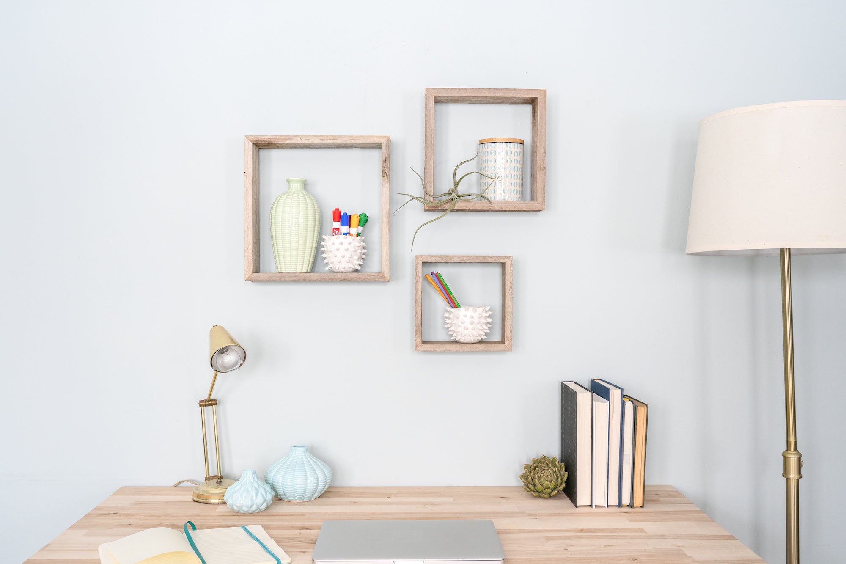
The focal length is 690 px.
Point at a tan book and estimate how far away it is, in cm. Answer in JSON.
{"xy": [638, 452], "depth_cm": 134.6}
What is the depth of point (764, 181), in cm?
117.6
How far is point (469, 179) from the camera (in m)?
1.473
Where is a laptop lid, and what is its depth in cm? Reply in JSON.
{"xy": [407, 543], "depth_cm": 117.1}
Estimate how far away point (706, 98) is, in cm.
148.7
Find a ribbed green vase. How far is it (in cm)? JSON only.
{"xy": [294, 228], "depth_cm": 139.7}
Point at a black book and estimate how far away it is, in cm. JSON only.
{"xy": [576, 441], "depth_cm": 134.7}
